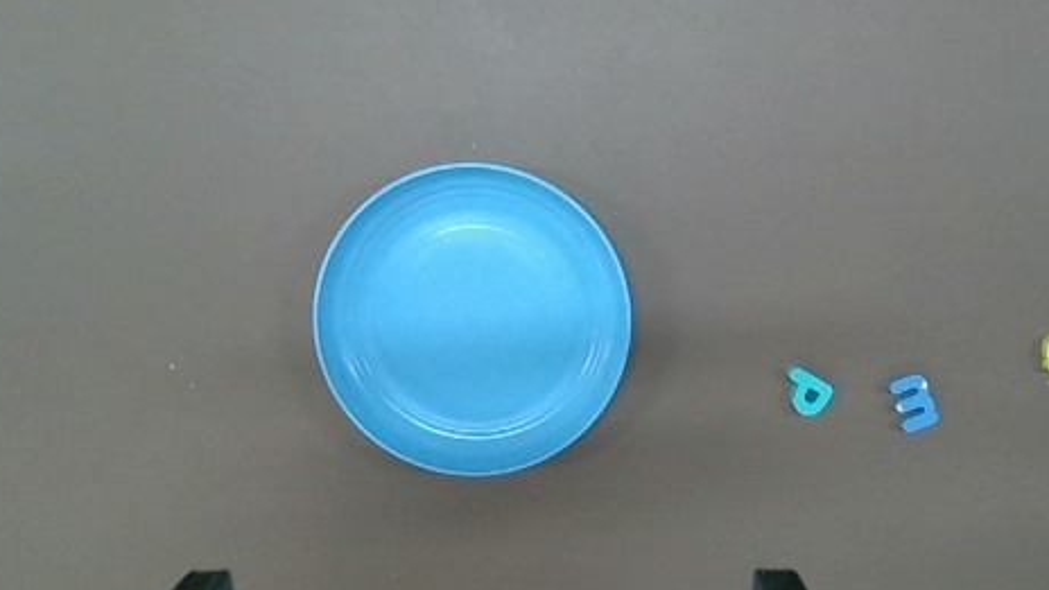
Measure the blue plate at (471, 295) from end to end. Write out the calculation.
Physical span ~ 19.6 cm
Edge pixels: (315, 318), (629, 318)
Span in pixels = 629 - 315 = 314 px
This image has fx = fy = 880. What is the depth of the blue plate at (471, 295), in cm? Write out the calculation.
Depth = focal length * physical span / span in pixels = 880 * 19.6 / 314 = 54.9 cm
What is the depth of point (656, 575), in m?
0.587
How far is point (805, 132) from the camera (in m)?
0.555
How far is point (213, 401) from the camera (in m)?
0.575
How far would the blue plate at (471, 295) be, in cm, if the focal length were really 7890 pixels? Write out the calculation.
Depth = focal length * physical span / span in pixels = 7890 * 19.6 / 314 = 492.5 cm
